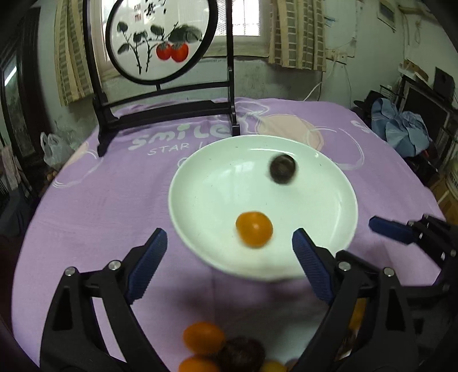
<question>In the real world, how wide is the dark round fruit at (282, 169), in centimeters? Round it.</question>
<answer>4 cm</answer>
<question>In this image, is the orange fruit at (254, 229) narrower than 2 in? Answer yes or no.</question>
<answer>yes</answer>
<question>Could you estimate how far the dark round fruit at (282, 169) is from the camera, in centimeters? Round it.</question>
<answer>24 cm.</answer>
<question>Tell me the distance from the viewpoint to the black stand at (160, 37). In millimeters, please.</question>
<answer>I'd say 252 mm.</answer>
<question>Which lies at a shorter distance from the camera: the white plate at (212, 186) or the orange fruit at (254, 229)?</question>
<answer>Closer: the orange fruit</answer>
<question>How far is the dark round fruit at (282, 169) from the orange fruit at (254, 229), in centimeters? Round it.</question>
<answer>The distance is about 11 cm.</answer>
